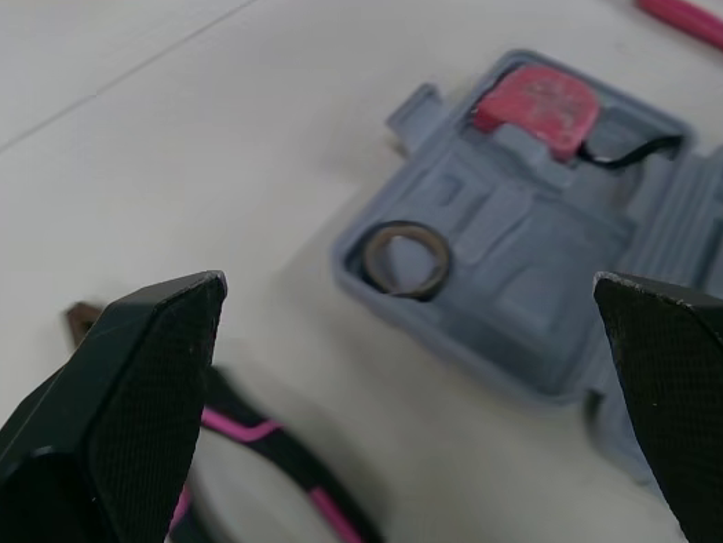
Which sits in front relative to the camera, the surface at (486,164) or the surface at (210,542)? surface at (210,542)
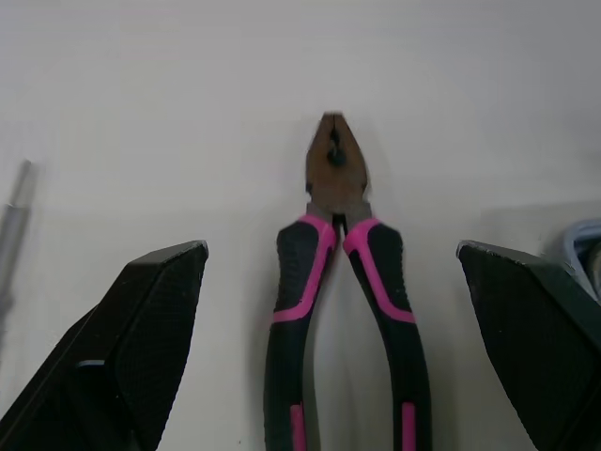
Which sits in front relative to the camera, the surface at (315,412) or the surface at (350,243)? surface at (315,412)
